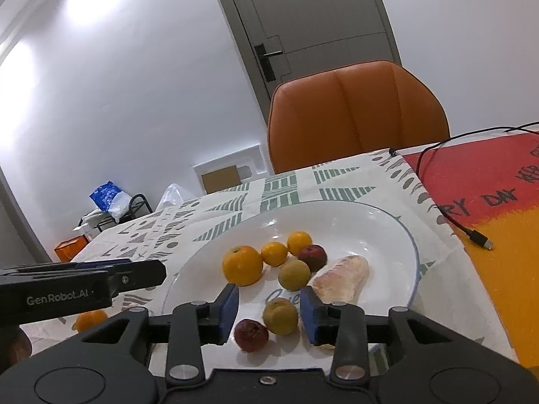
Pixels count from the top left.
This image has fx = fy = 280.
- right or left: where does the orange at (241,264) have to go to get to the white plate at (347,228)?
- Right.
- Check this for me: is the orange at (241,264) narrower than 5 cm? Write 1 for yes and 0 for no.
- 1
